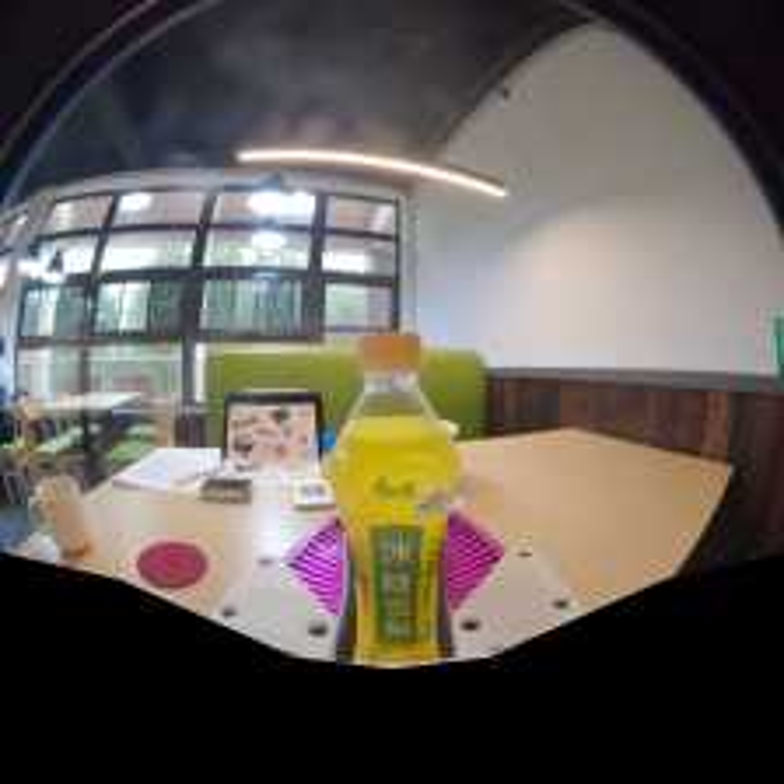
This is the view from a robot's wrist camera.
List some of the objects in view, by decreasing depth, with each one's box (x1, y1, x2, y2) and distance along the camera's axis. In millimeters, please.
- black pendant lamp: [252, 217, 287, 252]; 2095 mm
- black pendant lamp: [248, 175, 290, 217]; 1596 mm
- green bench seat: [206, 346, 486, 448]; 1480 mm
- linear ceiling light: [238, 150, 508, 196]; 1109 mm
- white smartphone: [294, 480, 332, 508]; 451 mm

